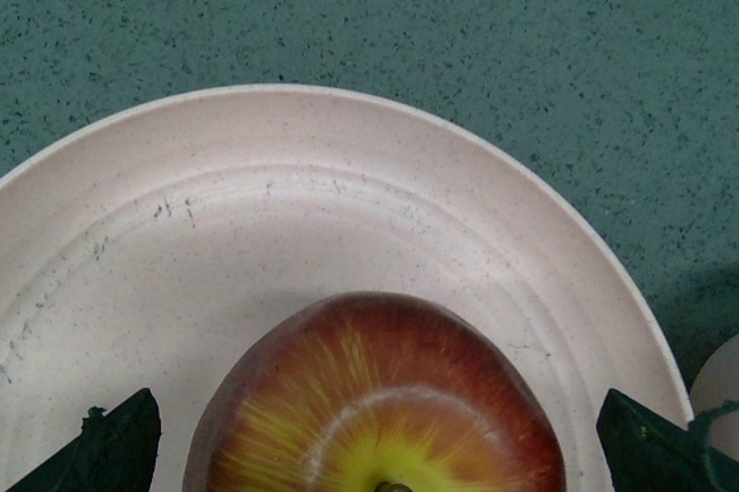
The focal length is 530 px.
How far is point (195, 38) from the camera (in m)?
0.20
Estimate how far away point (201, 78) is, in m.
0.19
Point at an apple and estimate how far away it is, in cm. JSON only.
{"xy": [375, 472], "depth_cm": 8.8}
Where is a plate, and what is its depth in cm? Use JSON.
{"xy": [123, 264], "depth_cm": 16.3}
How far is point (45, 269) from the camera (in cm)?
15.6
